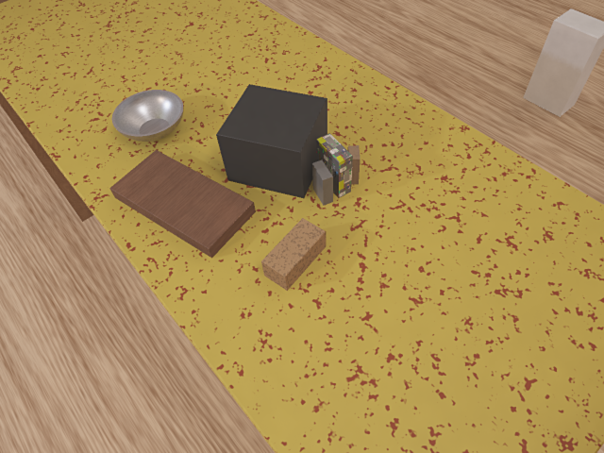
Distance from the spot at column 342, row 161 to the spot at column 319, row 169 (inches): 1.4 in
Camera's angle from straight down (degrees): 37°
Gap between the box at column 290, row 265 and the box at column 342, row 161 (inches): 3.1 in
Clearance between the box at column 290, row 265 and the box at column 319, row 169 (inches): 2.2 in
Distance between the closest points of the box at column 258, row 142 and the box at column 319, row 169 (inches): 0.3 in
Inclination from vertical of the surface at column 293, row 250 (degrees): 90°
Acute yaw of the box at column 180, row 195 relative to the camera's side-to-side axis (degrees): 35°
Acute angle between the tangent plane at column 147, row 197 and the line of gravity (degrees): 90°
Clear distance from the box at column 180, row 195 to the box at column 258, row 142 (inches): 1.0 in
